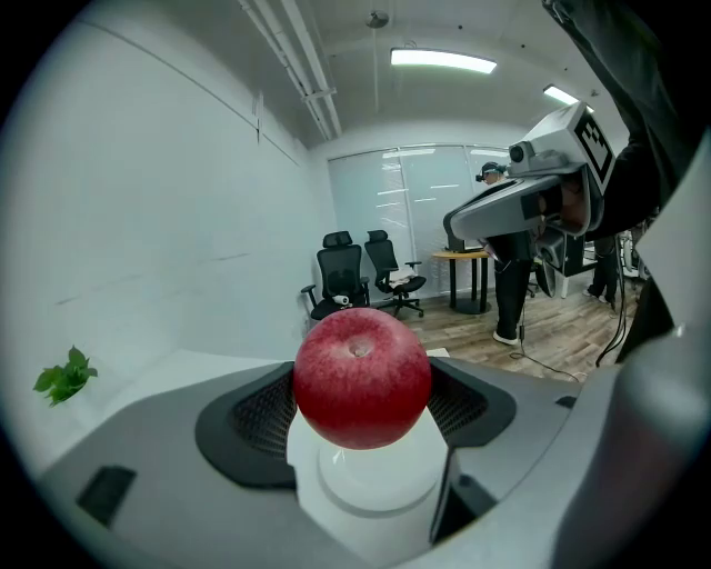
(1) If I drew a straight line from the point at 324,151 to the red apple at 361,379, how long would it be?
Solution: 3.05 m.
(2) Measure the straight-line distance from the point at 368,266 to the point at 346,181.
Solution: 1.36 m.
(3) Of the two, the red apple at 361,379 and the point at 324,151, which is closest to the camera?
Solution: The red apple at 361,379.
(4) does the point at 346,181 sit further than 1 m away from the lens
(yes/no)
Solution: Yes.
